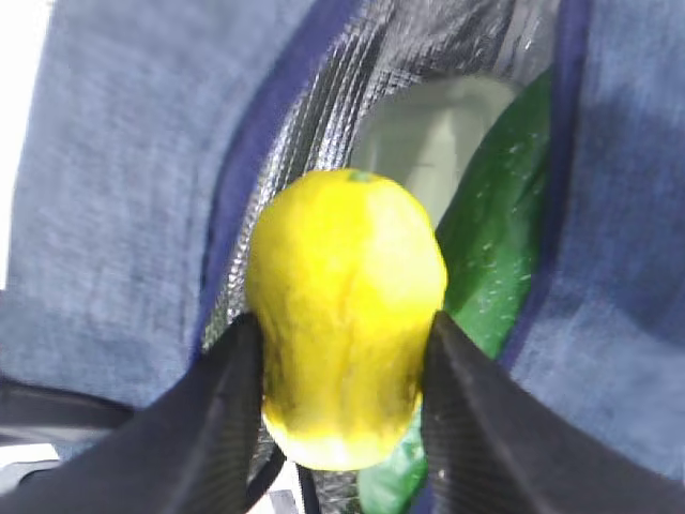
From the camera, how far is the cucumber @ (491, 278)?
I'd say 15.3 centimetres.

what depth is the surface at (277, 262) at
10.8 centimetres.

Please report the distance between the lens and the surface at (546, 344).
I'd estimate 16.5 centimetres.

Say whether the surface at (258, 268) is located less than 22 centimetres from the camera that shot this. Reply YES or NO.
YES

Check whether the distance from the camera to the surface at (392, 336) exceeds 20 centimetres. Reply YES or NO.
NO

